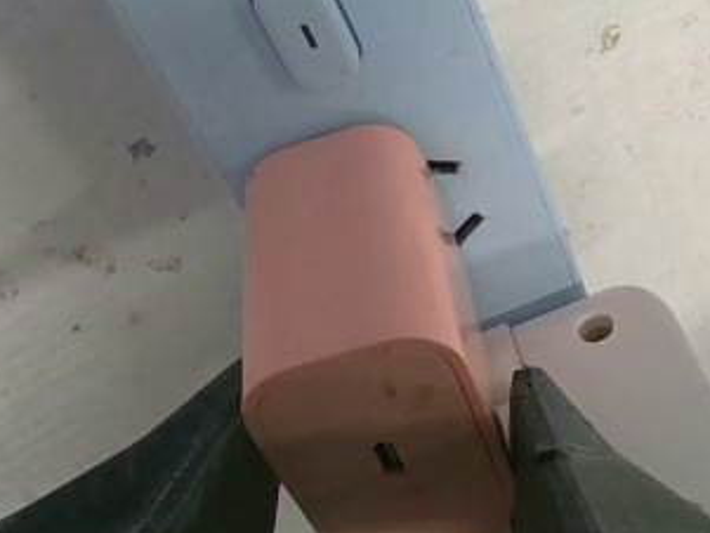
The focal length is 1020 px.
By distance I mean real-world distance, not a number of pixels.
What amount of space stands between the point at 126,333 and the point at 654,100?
0.12 metres

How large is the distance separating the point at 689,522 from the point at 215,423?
0.05 metres

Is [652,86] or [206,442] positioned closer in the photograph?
[206,442]

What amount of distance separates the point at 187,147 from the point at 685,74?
0.11 meters

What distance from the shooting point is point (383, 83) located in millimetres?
142

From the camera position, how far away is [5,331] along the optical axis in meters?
0.17

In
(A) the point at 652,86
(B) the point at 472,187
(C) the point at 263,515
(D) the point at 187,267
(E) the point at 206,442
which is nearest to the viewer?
(E) the point at 206,442

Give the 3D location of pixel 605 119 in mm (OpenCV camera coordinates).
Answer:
(52, -31, 210)

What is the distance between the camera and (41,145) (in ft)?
0.53

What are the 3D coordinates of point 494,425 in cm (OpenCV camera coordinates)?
(1.8, 2.0, 12.7)

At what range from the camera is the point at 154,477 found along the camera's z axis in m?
0.10

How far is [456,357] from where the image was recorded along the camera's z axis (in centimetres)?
11.7

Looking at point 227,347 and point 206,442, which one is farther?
point 227,347

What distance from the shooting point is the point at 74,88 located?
0.523 ft

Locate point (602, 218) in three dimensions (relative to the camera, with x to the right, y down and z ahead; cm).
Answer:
(5.5, -1.1, 22.3)

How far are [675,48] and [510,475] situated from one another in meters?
0.12

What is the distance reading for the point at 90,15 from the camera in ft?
0.51

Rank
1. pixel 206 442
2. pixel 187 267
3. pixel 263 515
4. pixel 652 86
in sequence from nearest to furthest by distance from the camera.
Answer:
pixel 206 442, pixel 263 515, pixel 187 267, pixel 652 86

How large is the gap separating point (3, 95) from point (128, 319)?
0.05 m

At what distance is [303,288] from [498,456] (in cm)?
3.3

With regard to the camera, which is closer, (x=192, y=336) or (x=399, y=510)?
(x=399, y=510)

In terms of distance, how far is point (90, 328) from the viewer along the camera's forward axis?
0.18 meters

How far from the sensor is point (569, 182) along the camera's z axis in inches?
8.39
